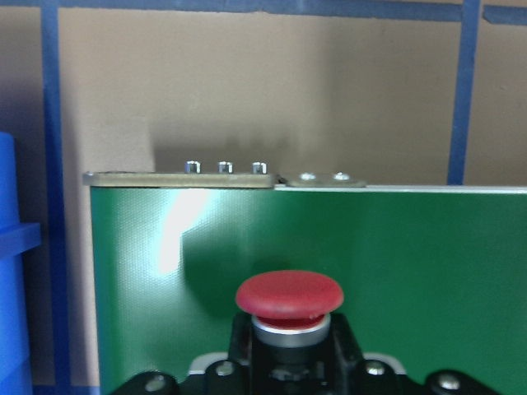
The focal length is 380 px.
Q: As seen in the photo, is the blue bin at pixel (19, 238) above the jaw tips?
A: yes
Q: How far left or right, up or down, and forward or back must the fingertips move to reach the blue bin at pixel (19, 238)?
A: left by 14.6 centimetres, up by 3.1 centimetres and forward by 4.8 centimetres
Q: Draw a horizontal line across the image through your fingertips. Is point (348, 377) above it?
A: no
